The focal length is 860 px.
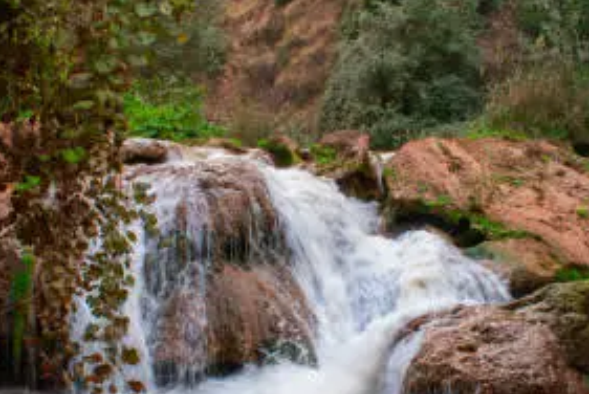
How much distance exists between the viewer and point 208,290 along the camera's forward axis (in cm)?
794

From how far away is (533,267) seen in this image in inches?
352

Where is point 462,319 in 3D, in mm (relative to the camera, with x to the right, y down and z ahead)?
(1320, 965, 6707)

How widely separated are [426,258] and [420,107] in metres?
8.37

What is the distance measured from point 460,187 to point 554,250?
146 centimetres

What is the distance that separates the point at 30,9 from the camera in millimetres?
3316

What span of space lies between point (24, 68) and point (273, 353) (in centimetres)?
471

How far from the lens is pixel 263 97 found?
25383mm

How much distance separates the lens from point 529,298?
6670 mm

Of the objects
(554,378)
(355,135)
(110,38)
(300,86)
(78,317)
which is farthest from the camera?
(300,86)

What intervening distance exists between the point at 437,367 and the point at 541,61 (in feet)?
36.0

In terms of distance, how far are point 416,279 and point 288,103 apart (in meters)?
16.1

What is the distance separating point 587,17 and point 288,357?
1293 centimetres

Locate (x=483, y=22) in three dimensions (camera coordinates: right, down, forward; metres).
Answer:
(4.53, -4.20, 20.53)

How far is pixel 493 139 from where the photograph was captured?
38.1 ft

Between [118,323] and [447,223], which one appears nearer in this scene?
[118,323]

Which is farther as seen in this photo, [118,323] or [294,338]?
[294,338]

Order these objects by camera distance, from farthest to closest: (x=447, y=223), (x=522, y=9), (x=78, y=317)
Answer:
(x=522, y=9) > (x=447, y=223) > (x=78, y=317)

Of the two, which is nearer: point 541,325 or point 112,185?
point 112,185

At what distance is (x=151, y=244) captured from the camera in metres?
8.34

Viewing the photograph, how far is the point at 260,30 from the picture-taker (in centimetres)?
2702

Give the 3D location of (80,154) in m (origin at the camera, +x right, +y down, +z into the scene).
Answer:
(-0.81, -0.16, 3.27)

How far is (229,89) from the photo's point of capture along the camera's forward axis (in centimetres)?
2578
